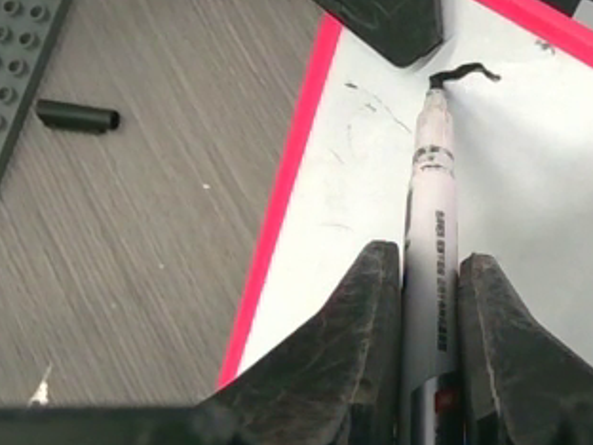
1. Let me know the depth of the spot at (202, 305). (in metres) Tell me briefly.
Roughly 0.43 metres from the viewpoint.
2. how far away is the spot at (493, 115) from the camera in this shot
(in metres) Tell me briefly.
The spot at (493, 115) sits about 0.18 metres away.
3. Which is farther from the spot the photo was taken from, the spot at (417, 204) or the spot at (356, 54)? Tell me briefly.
The spot at (356, 54), it's more distant.
